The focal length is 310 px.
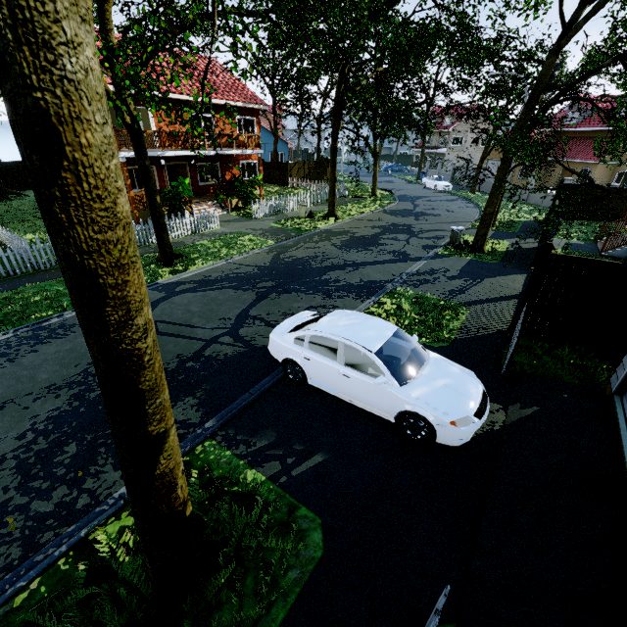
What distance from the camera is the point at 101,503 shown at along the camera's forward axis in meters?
4.75

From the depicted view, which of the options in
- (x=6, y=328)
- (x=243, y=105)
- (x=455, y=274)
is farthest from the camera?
(x=243, y=105)

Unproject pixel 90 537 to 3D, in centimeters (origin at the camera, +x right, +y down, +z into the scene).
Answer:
(-308, 310, 434)

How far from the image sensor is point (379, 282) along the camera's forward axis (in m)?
12.3

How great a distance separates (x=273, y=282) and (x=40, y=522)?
29.2 feet

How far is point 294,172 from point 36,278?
86.0 feet

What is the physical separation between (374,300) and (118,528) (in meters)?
8.79

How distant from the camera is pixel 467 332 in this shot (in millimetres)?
8992

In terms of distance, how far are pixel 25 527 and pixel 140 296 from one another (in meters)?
4.88

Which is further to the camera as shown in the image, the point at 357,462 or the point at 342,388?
the point at 342,388

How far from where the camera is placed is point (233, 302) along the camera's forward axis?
34.4 ft

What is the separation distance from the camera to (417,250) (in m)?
16.0

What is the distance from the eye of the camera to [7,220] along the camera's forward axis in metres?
17.8

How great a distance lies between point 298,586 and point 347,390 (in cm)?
309

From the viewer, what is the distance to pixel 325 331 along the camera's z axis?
250 inches

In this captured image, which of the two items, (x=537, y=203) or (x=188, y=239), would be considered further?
(x=537, y=203)

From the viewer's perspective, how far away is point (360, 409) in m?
6.38

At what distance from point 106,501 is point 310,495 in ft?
10.2

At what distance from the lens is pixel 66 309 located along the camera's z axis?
382 inches

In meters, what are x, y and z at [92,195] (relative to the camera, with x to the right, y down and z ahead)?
(-1.17, -0.62, 1.66)

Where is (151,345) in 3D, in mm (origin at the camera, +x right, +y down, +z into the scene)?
(-1162, 228, 2246)

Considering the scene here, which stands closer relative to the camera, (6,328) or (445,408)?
(445,408)

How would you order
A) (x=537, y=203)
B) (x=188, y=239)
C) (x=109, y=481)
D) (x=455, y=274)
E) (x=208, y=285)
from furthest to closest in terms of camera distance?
1. (x=537, y=203)
2. (x=188, y=239)
3. (x=455, y=274)
4. (x=208, y=285)
5. (x=109, y=481)
